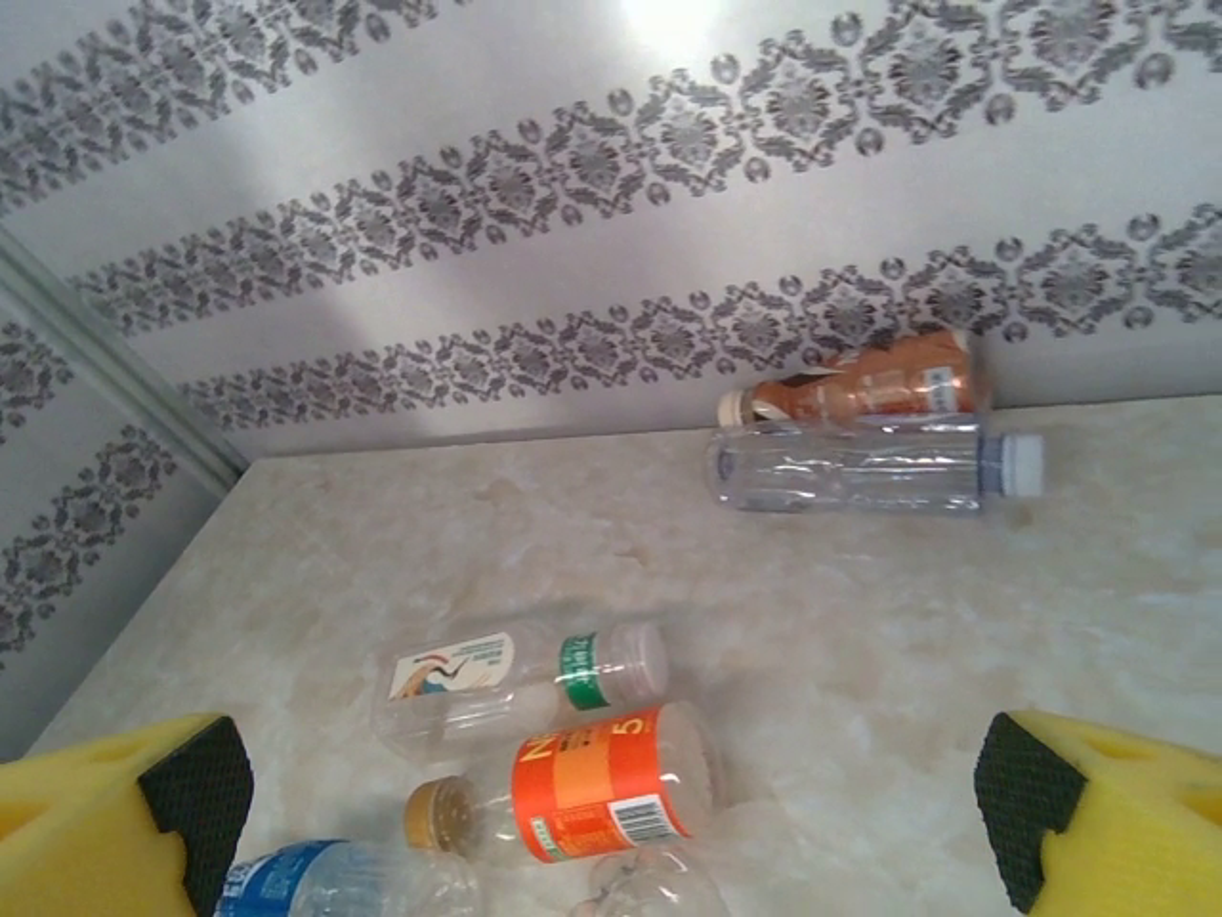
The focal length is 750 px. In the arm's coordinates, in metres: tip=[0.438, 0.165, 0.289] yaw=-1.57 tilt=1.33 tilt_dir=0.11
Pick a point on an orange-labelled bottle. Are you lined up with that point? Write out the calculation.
Orange-labelled bottle: at (602, 780)
Going straight down, the gripper lands: below the picture
Gap right in the picture ≈ -0.098 m
Gap up in the picture ≈ 0.109 m
Picture right, in the arm's axes = (cos(yaw), sin(yaw)) = (cos(-1.57), sin(-1.57)) = (0.001, -1.000)
Picture up, in the arm's axes = (-sin(yaw), cos(yaw)) = (1.000, 0.001)
Move = gap right · picture right + gap up · picture up = -0.098 · (0.001, -1.000) + 0.109 · (1.000, 0.001) = (0.109, 0.098) m
Goal = tip + move = (0.438, 0.165) + (0.109, 0.098) = (0.547, 0.263) m
Length of the move = √(0.109² + 0.098²) = 0.147 m
Lined up (within 0.02 m)? 0.147 ≥ 0.02, so no
